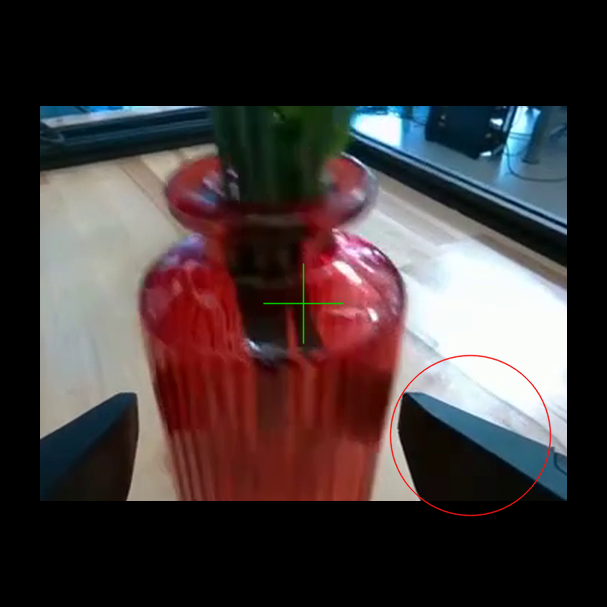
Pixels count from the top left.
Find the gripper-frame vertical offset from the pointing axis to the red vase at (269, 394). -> 0.020 meters up
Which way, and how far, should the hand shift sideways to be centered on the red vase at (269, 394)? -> 0.005 meters to the left
